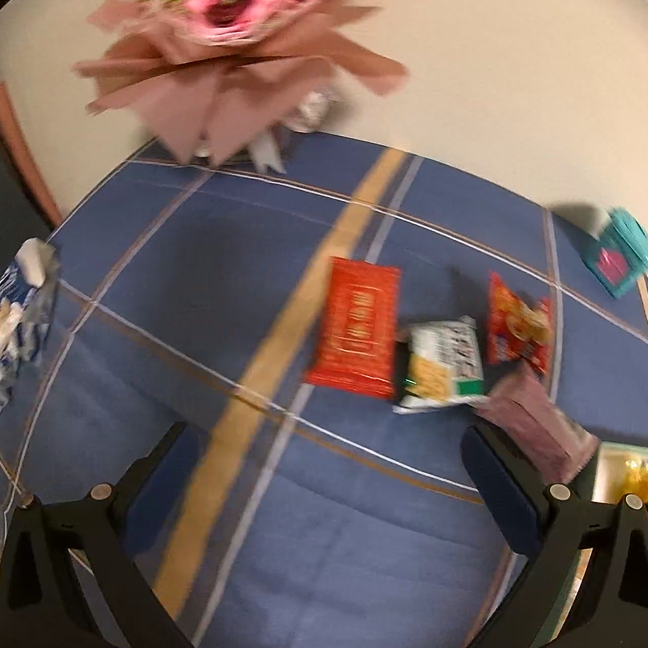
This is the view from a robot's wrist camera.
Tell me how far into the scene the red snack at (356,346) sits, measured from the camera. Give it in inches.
~8.9 inches.
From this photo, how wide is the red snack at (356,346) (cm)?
~5.6 centimetres.
